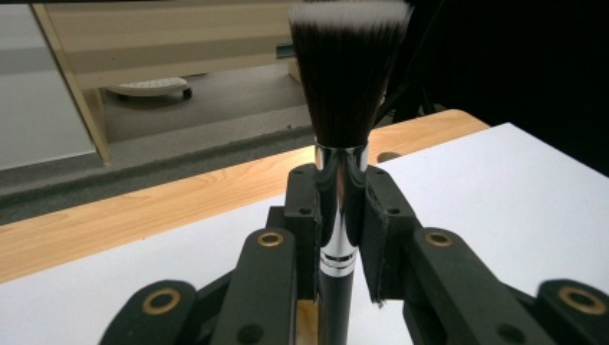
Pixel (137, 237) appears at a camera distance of 33 centimetres.
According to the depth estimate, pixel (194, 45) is 122 centimetres from the camera.
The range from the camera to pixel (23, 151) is 112 centimetres.
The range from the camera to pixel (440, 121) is 57 centimetres.
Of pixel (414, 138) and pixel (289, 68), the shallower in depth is pixel (414, 138).
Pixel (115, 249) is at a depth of 29 centimetres.
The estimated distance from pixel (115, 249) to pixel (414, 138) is 45 centimetres.
